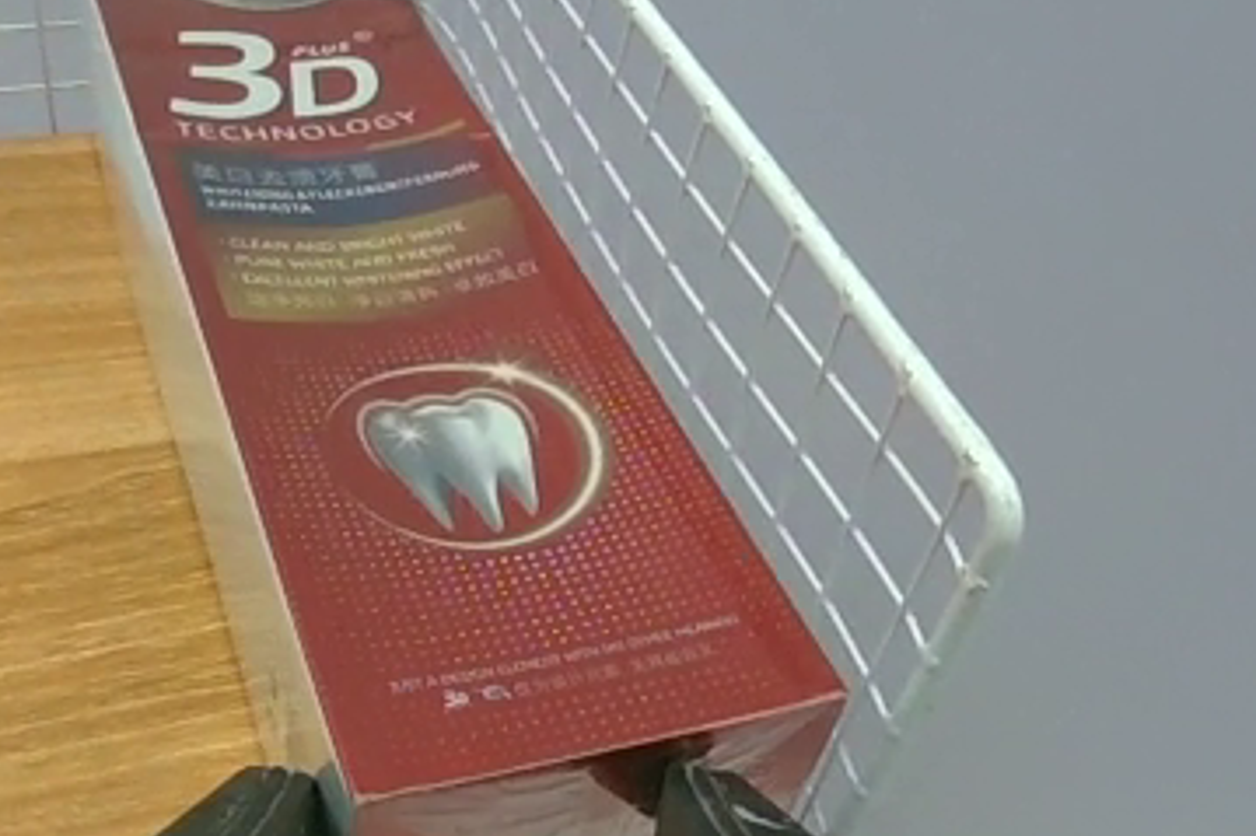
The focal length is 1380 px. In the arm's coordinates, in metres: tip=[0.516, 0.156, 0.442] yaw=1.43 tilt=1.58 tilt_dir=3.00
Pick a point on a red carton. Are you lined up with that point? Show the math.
Red carton: pixel (502, 599)
Going straight down, the gripper lands at: (462, 777)
Error right in the image ≈ 0.002 m
Error up in the image ≈ 0.012 m
Image right, in the arm's axes = (cos(yaw), sin(yaw)) = (cos(1.43), sin(1.43)) = (0.140, 0.990)
Image up, in the arm's axes = (-sin(yaw), cos(yaw)) = (-0.990, 0.140)
Move = error right * image right + error up * image up = 0.002 * (0.140, 0.990) + 0.012 * (-0.990, 0.140) = (-0.012, 0.004) m
New position = tip + move = (0.516, 0.156) + (-0.012, 0.004) = (0.504, 0.160) m
Length of the move = sqrt((-0.012)^2 + 0.004^2) = 0.013 m
Lined up (within 0.02 m)? 0.013 < 0.02, so yes
